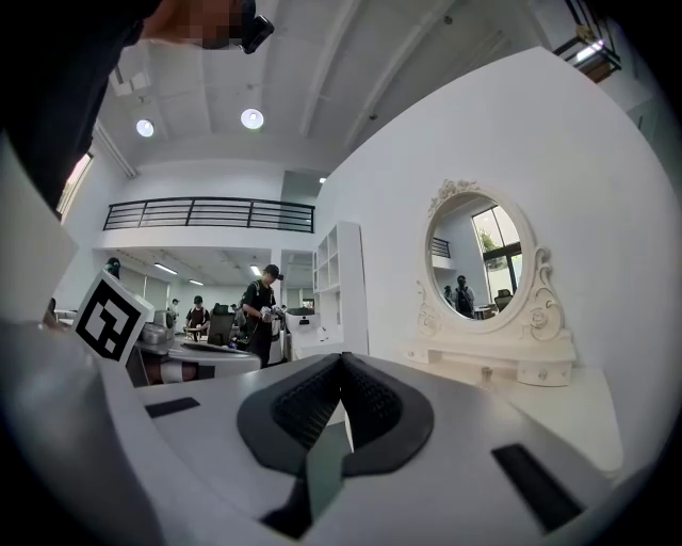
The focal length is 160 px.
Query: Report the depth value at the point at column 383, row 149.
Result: 1.19 m
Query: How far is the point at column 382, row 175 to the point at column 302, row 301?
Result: 5.06 m
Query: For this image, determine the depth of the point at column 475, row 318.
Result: 0.56 m
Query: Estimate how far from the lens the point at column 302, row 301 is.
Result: 5.62 m
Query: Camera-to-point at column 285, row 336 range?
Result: 2.19 m
